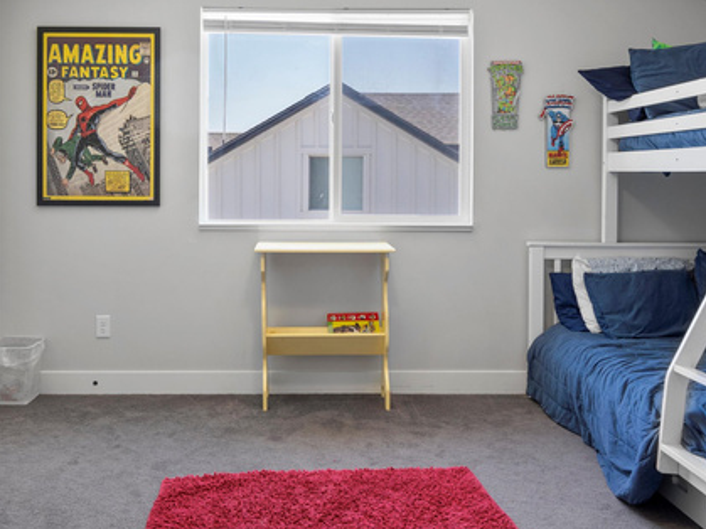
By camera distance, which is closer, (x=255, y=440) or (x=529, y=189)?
(x=255, y=440)

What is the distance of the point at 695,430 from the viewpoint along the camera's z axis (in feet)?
9.02

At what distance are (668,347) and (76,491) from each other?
2.50 m

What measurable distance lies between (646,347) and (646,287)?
0.42 m

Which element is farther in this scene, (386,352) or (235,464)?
(386,352)

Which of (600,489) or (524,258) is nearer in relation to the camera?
(600,489)

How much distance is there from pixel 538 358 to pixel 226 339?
5.15ft

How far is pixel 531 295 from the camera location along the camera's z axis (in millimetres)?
4284

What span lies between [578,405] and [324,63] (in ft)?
6.85

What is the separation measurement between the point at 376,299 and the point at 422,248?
35cm

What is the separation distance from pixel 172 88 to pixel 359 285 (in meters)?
1.41

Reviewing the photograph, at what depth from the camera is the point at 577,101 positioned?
4265mm

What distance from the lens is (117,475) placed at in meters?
3.12

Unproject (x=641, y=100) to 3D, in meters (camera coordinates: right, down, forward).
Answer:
(1.35, -0.79, 3.86)

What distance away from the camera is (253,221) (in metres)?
4.23

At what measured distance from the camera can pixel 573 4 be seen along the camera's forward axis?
13.8ft

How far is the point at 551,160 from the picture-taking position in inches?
169

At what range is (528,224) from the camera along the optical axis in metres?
4.31

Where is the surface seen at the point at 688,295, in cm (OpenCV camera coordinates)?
(158, 13, 402)

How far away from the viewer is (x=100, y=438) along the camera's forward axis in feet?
11.6

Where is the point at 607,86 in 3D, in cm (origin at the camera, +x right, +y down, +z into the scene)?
(124, -89, 401)
